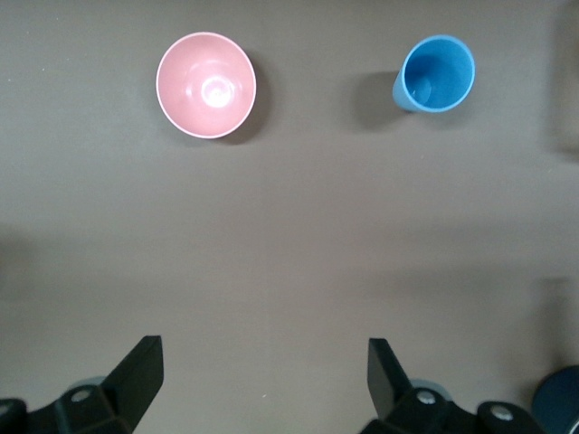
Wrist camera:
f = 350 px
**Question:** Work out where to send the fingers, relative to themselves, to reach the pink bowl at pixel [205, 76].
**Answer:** 4.3 in left, 8.8 in up and 14.4 in forward

